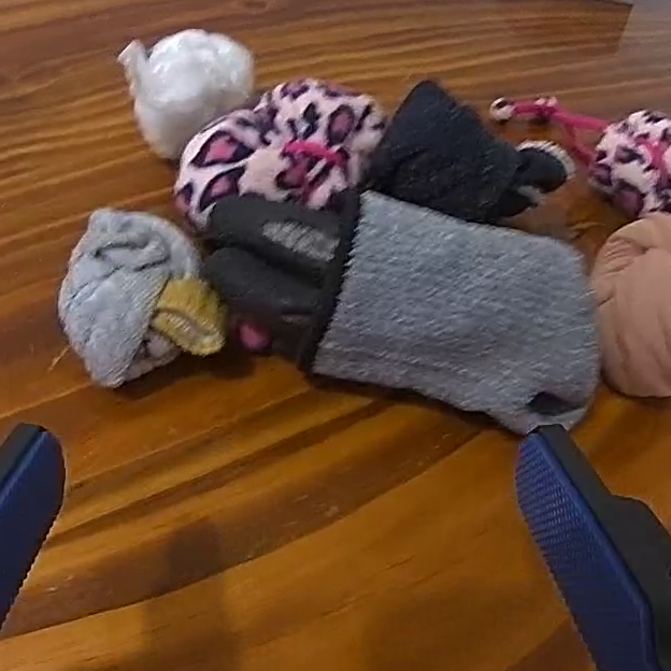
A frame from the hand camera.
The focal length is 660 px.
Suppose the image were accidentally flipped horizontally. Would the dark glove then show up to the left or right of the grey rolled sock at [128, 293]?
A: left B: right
A

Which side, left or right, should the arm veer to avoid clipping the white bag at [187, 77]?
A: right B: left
A

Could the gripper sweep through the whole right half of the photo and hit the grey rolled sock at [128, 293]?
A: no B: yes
A

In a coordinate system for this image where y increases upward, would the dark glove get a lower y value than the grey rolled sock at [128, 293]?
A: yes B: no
B

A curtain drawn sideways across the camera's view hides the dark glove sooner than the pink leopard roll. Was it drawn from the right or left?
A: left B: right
B

